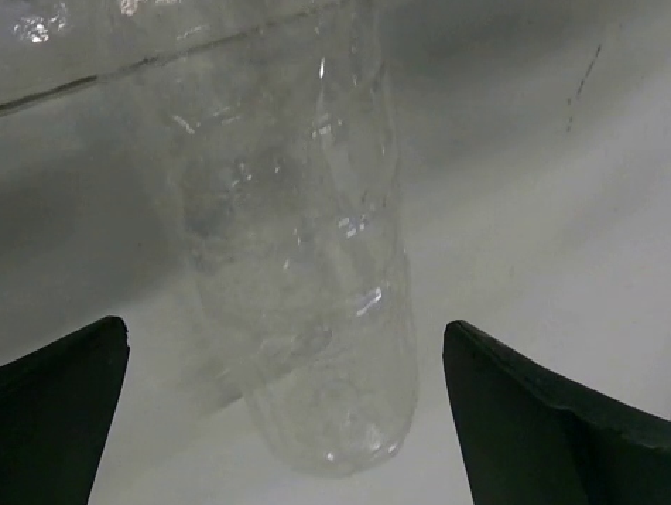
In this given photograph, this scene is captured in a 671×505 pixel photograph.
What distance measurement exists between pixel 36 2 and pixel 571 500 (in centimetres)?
14.8

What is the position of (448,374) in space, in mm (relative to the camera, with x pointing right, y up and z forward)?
(29, -32, 146)

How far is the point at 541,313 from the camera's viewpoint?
35.0 cm

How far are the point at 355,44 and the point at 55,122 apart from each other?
97mm

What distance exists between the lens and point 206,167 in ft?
0.571

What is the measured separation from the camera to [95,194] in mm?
157

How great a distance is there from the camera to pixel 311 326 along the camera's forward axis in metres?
0.236

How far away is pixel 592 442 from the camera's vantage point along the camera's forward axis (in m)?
0.074

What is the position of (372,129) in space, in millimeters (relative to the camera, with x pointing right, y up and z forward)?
(13, 45, 205)

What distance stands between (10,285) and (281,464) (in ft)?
0.540

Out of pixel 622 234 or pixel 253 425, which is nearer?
pixel 253 425

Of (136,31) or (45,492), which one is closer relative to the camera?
(45,492)

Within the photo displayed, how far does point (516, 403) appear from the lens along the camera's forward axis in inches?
3.90

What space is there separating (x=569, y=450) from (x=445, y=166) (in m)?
0.171

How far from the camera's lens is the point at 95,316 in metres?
0.175

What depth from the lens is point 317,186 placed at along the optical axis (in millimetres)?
203

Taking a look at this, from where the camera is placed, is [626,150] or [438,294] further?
[626,150]

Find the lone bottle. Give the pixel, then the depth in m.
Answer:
[277, 207], 0.197 m
